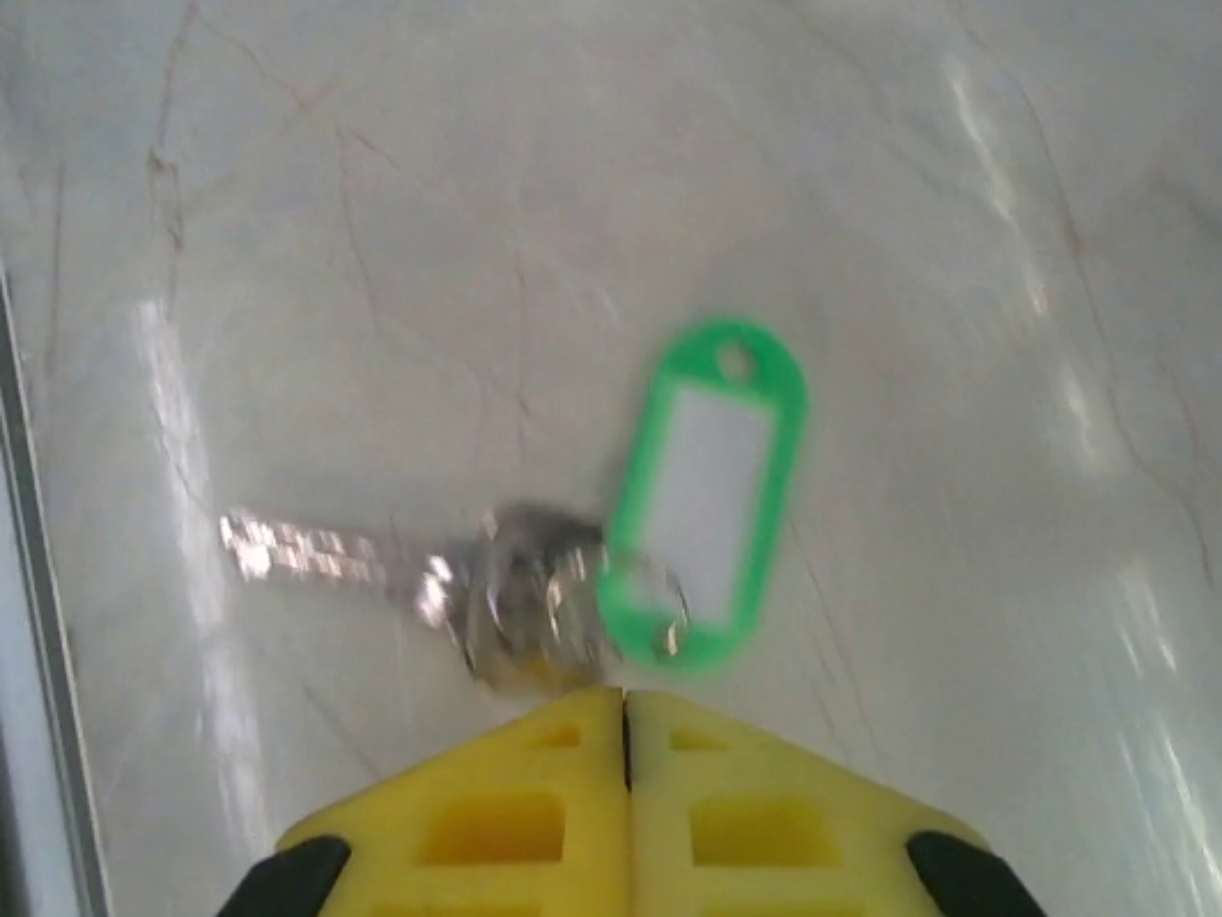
Set the gripper width for the green tag at pixel [701, 511]: how wide is it? -> around 0.9 in
What's the span of the green tag at pixel [701, 511] along its longest direction? -> around 1.9 in
Estimate how far from the lens the silver key at pixel [508, 591] is. -> around 4.7 in
